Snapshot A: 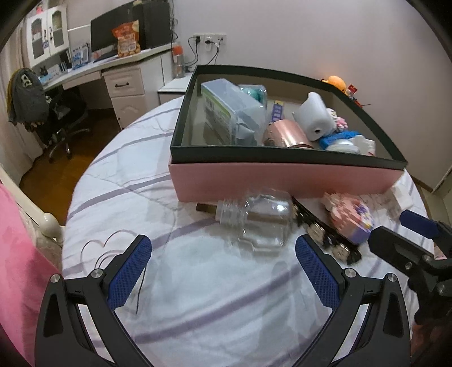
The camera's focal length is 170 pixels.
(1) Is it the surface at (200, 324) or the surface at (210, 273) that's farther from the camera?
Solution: Of the surface at (200, 324) and the surface at (210, 273), the camera is farther from the surface at (210, 273).
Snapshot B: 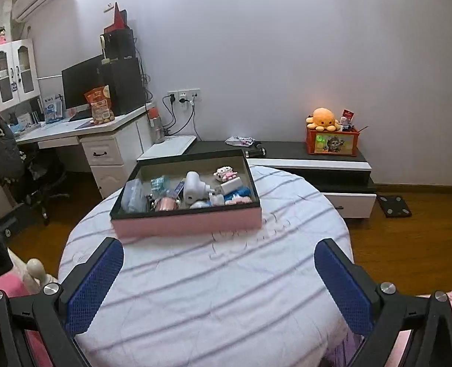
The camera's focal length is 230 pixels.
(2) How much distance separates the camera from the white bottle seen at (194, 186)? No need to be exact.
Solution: Along the camera's viewing axis, the white bottle seen at (194, 186) is 0.47 metres out.
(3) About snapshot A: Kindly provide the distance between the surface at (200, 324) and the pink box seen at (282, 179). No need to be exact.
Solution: A string stretched from the surface at (200, 324) to the pink box seen at (282, 179) would measure 0.12 metres.
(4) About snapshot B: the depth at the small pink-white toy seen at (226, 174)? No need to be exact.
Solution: The small pink-white toy seen at (226, 174) is at a depth of 0.54 metres.
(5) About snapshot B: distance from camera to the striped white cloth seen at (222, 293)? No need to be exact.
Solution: The camera is separated from the striped white cloth seen at (222, 293) by 0.30 metres.
